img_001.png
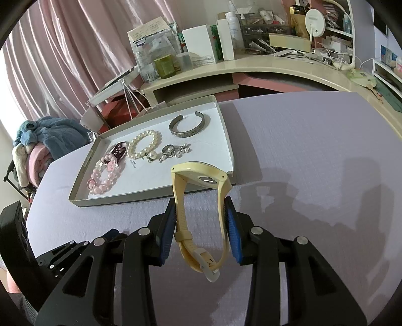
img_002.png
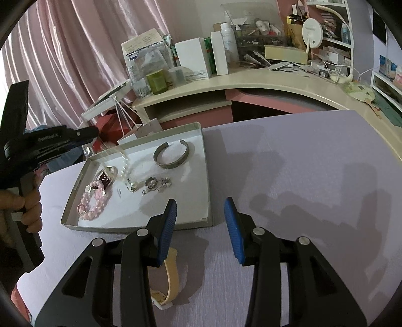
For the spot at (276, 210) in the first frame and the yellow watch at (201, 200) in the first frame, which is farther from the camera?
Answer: The yellow watch at (201, 200) in the first frame
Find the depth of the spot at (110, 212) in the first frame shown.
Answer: 20.1 cm
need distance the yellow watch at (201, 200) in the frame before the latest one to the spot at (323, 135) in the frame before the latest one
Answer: 21.0 cm
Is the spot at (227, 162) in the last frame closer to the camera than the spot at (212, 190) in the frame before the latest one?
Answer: Nope
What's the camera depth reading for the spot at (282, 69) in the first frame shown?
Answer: 41.1 cm
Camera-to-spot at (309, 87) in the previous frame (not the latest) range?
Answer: 40.2 cm
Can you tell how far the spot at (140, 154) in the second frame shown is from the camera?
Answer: 30.6 cm
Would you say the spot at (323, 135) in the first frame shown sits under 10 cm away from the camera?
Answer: Nope
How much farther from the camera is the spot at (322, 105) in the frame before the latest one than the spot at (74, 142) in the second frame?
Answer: 7.3 cm
